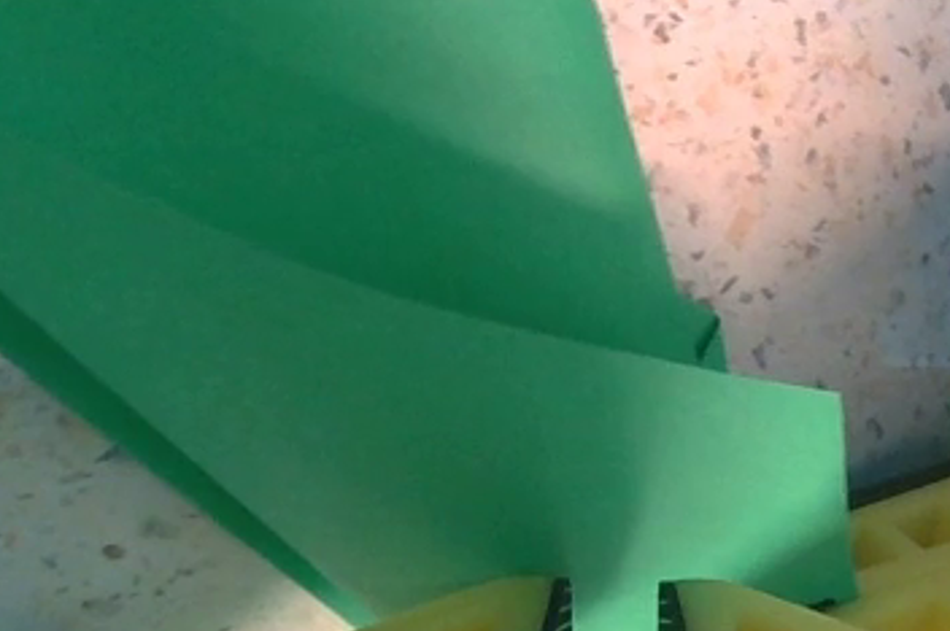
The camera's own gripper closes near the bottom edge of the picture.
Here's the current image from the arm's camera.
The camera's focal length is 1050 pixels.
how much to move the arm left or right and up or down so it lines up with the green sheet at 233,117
1.3 in to the left, then 1.7 in up.
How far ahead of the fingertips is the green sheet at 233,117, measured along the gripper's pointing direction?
~0.6 in.
